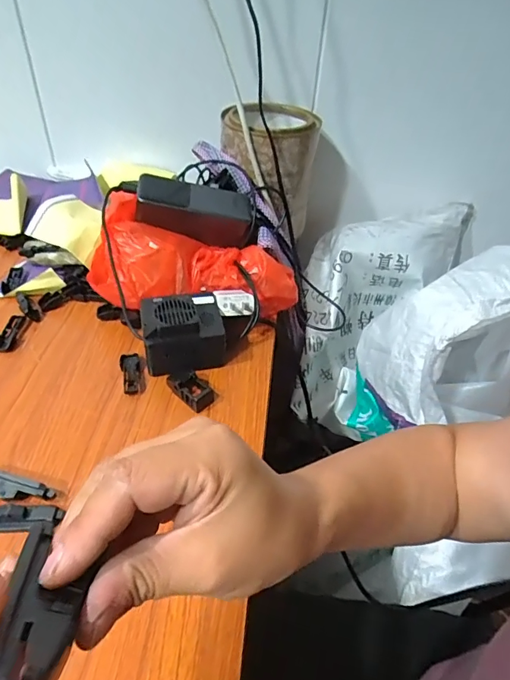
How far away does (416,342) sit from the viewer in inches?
18.15

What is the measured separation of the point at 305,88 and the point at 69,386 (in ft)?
1.628

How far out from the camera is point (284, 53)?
1.888 feet

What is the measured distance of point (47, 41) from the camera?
64.6 cm

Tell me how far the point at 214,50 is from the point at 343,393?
45.3 cm

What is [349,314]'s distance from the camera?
2.412ft

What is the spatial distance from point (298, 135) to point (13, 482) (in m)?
0.478

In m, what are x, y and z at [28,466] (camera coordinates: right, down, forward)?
(-0.183, 0.102, 0.361)

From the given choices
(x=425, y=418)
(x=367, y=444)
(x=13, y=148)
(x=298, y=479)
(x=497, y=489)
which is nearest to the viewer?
(x=298, y=479)

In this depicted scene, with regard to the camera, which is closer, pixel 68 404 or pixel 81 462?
pixel 81 462

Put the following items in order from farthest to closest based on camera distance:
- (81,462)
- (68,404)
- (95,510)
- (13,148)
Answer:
(13,148) → (68,404) → (81,462) → (95,510)

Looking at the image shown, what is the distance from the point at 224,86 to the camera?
550 mm

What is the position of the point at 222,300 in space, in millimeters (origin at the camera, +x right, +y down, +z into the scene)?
(-34, -41, 459)

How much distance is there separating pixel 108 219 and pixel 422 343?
0.357 metres

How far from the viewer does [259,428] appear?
1.316 ft

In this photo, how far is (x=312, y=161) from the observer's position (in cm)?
60.2

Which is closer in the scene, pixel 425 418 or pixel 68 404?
pixel 68 404

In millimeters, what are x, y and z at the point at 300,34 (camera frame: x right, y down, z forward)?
(55, -372, 544)

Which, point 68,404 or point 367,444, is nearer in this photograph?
point 367,444

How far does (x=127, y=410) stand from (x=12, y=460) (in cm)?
9.8

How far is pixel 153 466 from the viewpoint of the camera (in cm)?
15.6

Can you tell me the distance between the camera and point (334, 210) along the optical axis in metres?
0.703

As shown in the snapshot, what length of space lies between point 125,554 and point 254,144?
491mm
